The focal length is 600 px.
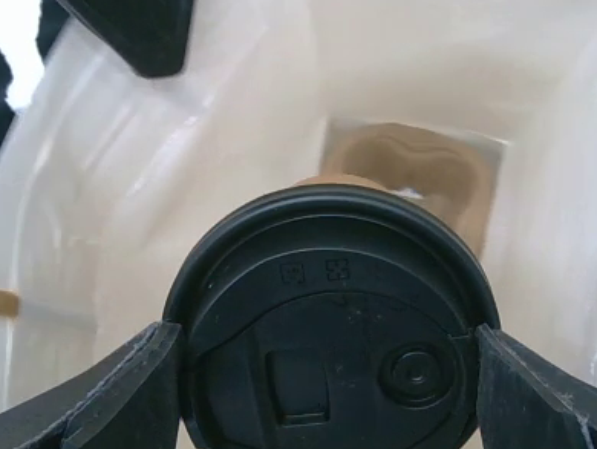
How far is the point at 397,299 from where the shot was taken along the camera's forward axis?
13.5 centimetres

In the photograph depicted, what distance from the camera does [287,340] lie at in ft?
0.458

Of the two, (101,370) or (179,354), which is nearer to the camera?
(101,370)

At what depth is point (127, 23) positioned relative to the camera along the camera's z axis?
15.4 centimetres

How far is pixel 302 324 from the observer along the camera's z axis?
138mm

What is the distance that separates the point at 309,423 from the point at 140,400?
4.9 cm

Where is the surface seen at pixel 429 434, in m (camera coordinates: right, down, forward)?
(0.032, 0.052, 0.144)

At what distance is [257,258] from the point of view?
136 mm

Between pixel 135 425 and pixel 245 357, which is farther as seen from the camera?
pixel 245 357

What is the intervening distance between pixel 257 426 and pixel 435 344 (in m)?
0.048

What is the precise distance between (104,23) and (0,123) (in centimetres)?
34.5

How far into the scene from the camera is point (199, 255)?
0.143 meters

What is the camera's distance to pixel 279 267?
0.135 meters

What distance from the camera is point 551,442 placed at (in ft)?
0.297

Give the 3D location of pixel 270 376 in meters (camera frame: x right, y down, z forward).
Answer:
(-0.007, 0.036, 0.143)

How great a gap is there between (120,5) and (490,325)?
0.117 m

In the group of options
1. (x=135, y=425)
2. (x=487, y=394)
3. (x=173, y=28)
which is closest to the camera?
(x=135, y=425)

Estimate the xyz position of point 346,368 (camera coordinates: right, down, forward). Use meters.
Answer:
(0.012, 0.034, 0.141)

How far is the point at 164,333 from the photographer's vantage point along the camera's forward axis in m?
0.138

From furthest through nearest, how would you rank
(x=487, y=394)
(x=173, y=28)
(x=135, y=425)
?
(x=173, y=28) > (x=487, y=394) > (x=135, y=425)

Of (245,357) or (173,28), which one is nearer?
(245,357)

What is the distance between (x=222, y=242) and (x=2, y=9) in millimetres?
440
